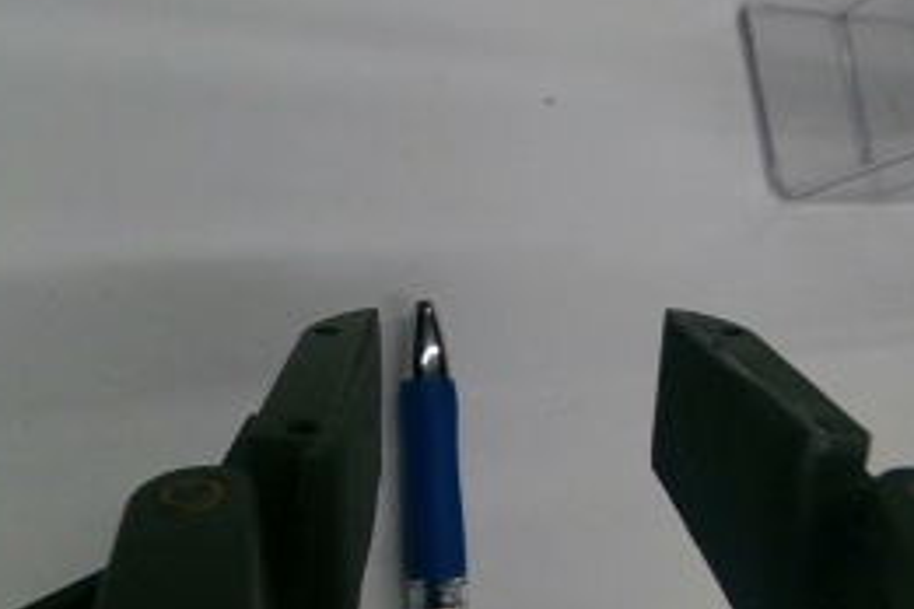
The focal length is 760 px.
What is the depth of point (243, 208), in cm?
14.9
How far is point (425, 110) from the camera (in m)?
0.169
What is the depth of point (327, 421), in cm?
7.9
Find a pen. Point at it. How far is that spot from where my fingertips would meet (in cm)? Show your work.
Where the fingertips would meet: at (537, 378), depth: about 11.2 cm
Pen: at (435, 565), depth: about 14.7 cm
Ahead = object depth - fingertip depth = 14.7 - 11.2 = 3.5 cm
Right of the fingertips: about -1.6 cm
Down from the fingertips: about 3.7 cm
Straight-line distance = sqrt(ahead^2 + right^2 + down^2) = sqrt(3.5^2 + (-1.6)^2 + 3.7^2) = 5.3 cm
